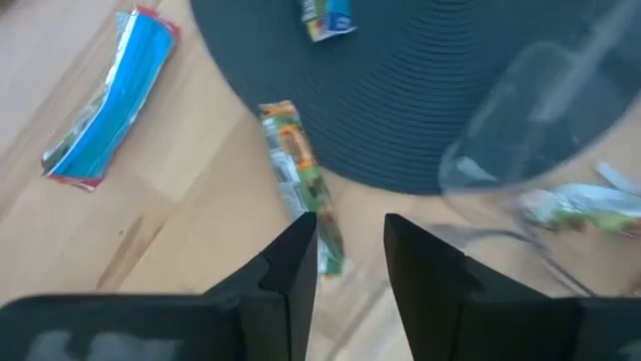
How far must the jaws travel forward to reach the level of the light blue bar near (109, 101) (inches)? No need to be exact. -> around 4 in
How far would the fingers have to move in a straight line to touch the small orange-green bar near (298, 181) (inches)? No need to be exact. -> around 4 in
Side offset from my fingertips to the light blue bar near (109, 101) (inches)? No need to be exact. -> left: 6 in
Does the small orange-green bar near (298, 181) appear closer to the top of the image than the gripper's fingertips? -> yes
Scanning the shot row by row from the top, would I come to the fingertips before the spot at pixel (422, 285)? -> yes
